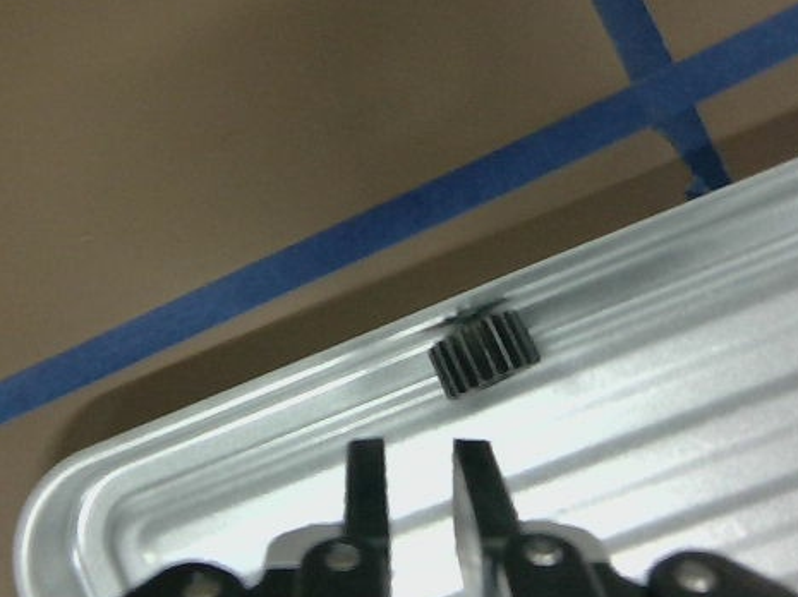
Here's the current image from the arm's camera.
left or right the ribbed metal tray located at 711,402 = right
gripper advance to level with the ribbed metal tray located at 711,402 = 1.7 cm
